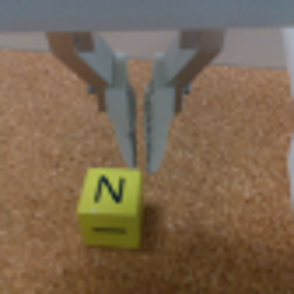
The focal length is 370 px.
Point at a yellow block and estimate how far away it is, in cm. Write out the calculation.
Pixel: (110, 208)
Endpoints: (110, 169), (110, 243)
Size in the image = 243 - 169 = 74 px
Real size ≈ 4.4 cm
Depth = focal length * real size / size in the image = 370 * 4.4 / 74 = 22.0 cm
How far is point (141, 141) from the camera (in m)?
0.295
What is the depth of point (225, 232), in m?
0.234
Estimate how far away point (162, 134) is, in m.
0.161
